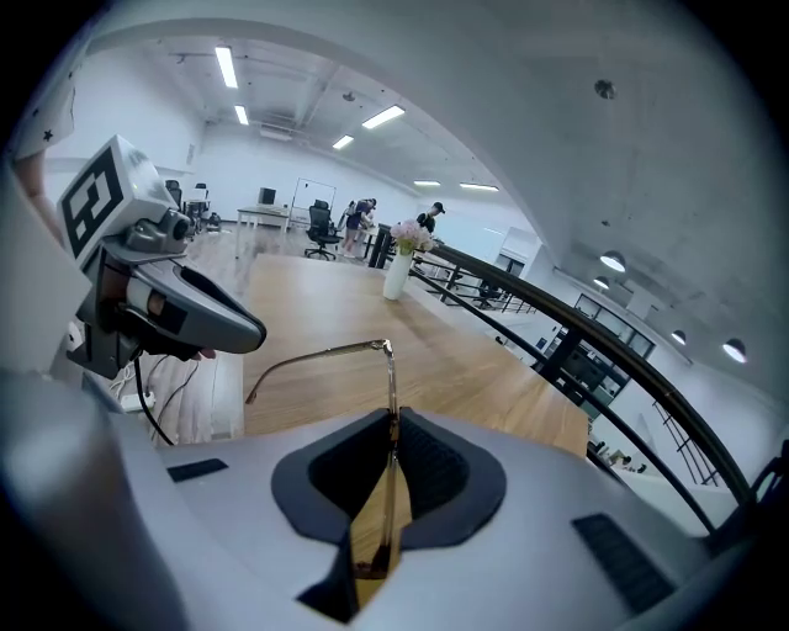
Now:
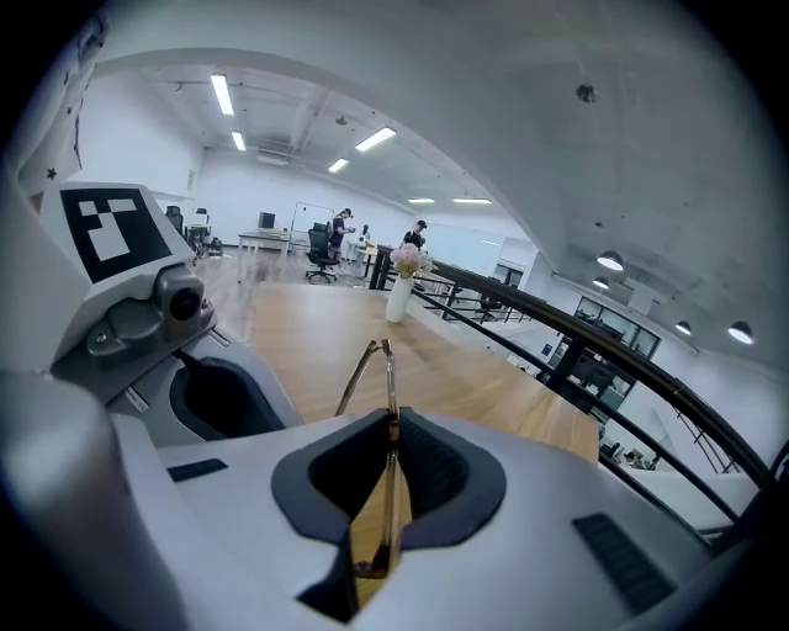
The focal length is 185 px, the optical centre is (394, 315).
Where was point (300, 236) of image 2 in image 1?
[300, 213]
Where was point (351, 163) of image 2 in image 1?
[357, 140]
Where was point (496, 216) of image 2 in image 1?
[502, 204]
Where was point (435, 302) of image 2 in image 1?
[435, 285]
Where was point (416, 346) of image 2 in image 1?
[411, 324]
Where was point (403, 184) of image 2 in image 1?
[409, 165]
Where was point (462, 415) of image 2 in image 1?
[454, 394]
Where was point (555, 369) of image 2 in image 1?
[549, 358]
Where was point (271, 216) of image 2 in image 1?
[272, 192]
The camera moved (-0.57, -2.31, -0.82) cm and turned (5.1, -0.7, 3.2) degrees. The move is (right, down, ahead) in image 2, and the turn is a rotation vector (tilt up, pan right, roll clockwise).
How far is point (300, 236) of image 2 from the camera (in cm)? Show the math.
In image 1: (300, 213)
Lens distortion: too large to triangulate
Depth ≈ 502.2 cm
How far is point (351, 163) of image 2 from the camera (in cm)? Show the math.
In image 1: (357, 140)
Lens distortion: too large to triangulate
Depth ≈ 436.6 cm
